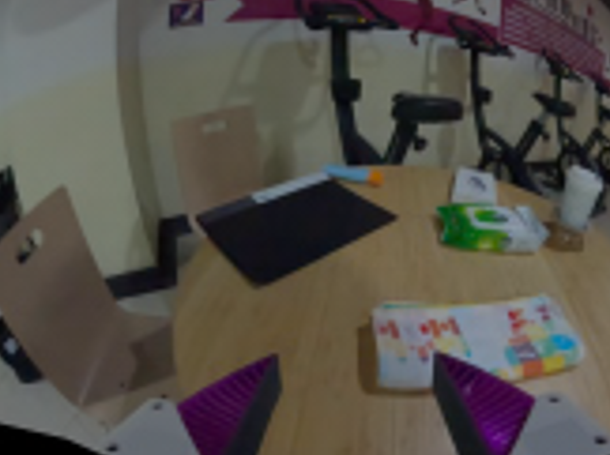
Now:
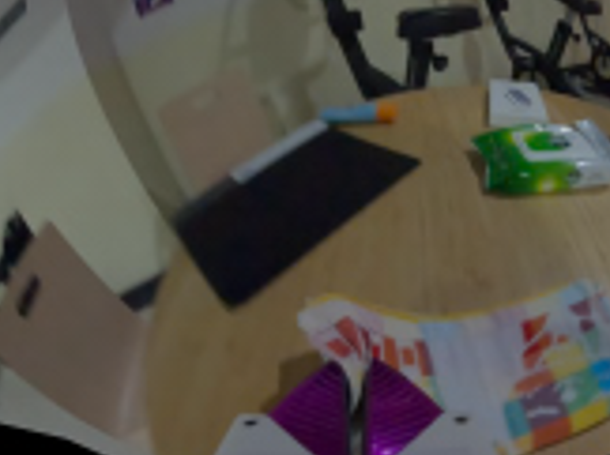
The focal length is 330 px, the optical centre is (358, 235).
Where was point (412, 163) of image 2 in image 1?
[391, 217]
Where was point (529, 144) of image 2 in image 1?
[477, 217]
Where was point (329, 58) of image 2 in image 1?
[321, 117]
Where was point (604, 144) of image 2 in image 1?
[534, 223]
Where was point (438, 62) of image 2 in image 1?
[418, 143]
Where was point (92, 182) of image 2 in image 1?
[89, 169]
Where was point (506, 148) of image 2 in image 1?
[460, 217]
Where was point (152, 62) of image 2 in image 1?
[167, 75]
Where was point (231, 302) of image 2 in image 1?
[257, 282]
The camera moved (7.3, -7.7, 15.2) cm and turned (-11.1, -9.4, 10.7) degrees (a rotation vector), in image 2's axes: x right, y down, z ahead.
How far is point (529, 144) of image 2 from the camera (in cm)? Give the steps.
Match in image 1: (477, 217)
Lens distortion: too large to triangulate
Depth ~ 38.2 cm
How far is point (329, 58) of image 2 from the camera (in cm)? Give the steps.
Match in image 1: (321, 117)
Lens distortion: too large to triangulate
Depth ~ 175.5 cm
